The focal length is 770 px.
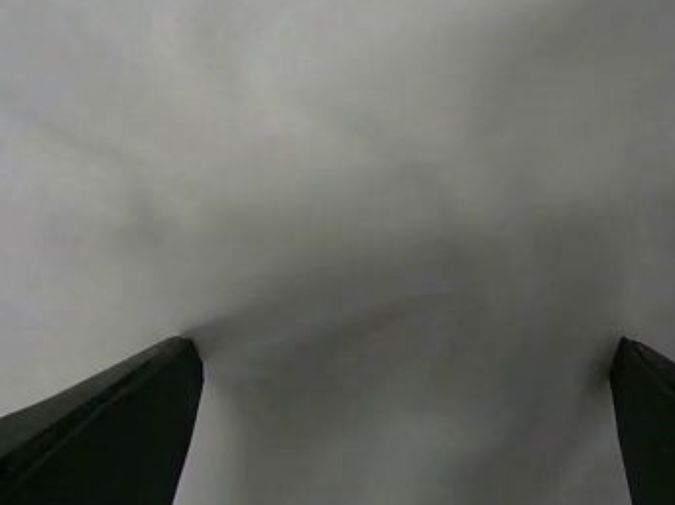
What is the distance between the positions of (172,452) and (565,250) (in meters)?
0.079

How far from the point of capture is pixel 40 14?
5.58 inches

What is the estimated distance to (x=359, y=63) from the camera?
5.29 inches

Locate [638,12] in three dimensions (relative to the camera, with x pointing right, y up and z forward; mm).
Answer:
(50, 40, 123)

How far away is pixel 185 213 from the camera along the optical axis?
0.492 ft

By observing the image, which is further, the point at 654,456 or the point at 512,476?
the point at 512,476

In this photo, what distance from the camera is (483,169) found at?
13.7 centimetres

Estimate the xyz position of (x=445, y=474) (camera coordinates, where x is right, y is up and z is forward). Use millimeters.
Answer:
(23, -47, 161)

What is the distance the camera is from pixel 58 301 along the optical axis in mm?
162

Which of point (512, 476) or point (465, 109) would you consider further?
point (512, 476)

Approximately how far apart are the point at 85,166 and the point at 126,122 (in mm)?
12

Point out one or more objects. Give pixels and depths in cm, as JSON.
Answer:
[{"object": "cloth", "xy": [398, 185], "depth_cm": 14.0}]

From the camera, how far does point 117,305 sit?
16.0cm

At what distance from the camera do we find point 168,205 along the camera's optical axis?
0.150 meters

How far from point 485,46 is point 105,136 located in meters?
0.071

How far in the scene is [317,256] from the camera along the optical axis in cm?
14.8

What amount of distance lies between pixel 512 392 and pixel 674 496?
1.85 inches
